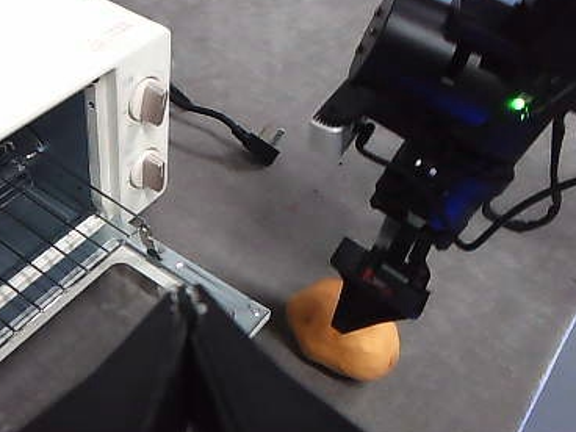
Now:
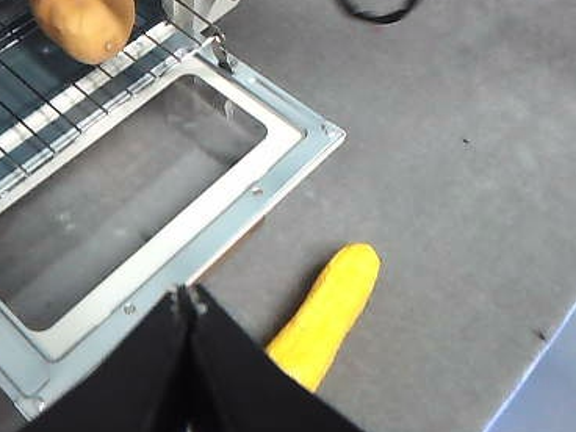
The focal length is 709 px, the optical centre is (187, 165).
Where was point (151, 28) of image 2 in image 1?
[80, 223]
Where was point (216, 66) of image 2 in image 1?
[145, 254]
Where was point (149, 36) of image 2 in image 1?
[79, 231]
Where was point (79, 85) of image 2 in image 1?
[11, 283]
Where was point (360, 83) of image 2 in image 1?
[281, 261]
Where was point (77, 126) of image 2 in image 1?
[10, 324]
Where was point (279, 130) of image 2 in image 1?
hidden
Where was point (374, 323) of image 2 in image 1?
out of view
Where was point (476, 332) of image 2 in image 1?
out of view
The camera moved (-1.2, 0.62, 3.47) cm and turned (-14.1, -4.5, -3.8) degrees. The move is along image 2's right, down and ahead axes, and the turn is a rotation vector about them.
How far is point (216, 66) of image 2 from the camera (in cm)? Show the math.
Same point in image 1: (145, 254)
Lens distortion: small
Corrected for the turn = (145, 254) rotated by (14.1, 4.5, 3.8) degrees = (201, 78)
Parallax in x = 201 − 216 = -15 px
Pixels from centre = 201 − 187 = 14 px
Depth = (focal length × move right − pixels from centre × move ahead) ÷ parallax = (709 × (-1.2) − 14 × 3.47) ÷ (-15) = (-850.8 − 48.58) ÷ (-15) = -899.38 ÷ (-15) = 60.0 cm
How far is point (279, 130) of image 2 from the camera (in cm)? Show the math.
Same point in image 1: hidden, so can't triangulate
Depth ≈ 53.9 cm
